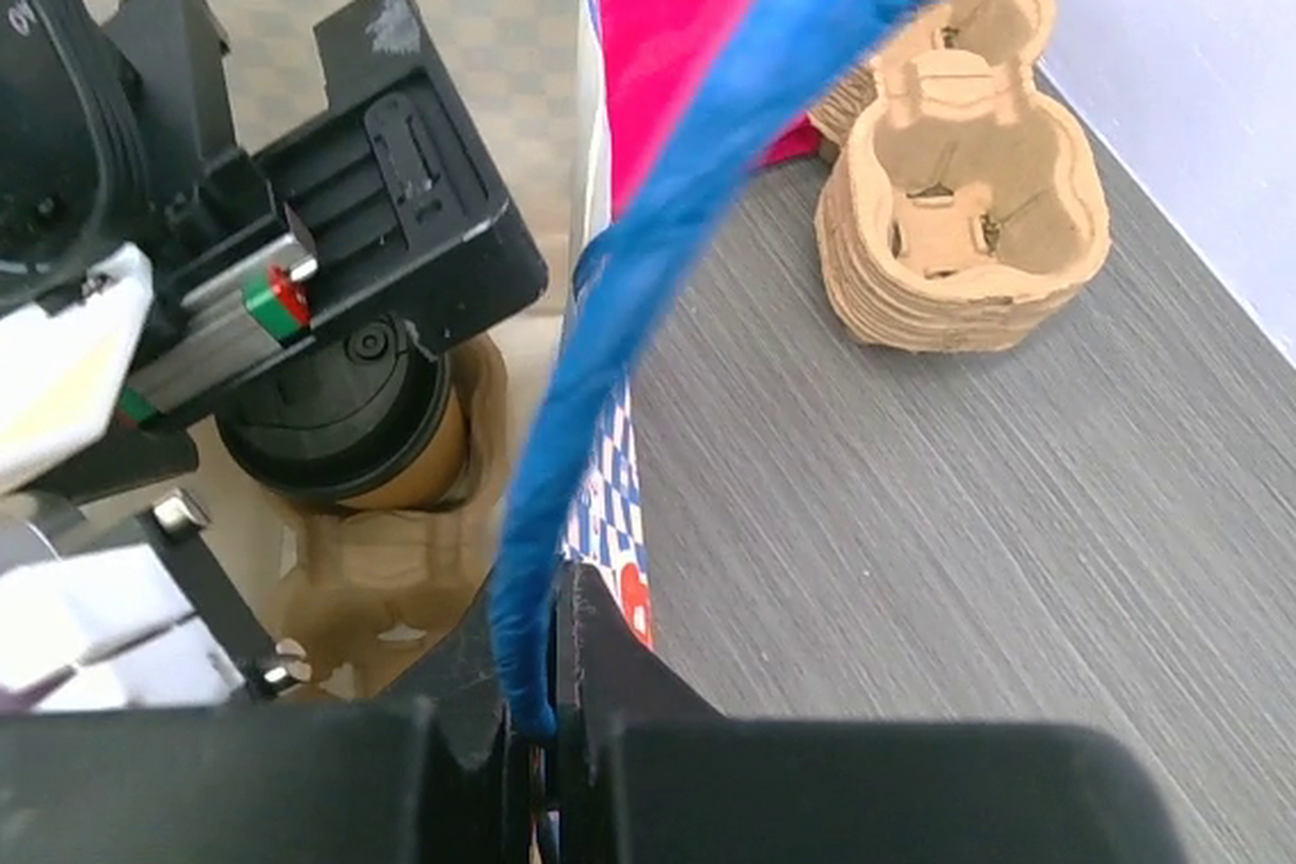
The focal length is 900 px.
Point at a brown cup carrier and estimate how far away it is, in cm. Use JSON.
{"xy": [964, 210], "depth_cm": 41.7}
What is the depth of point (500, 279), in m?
0.131
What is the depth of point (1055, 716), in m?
0.405
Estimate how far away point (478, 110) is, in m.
0.290
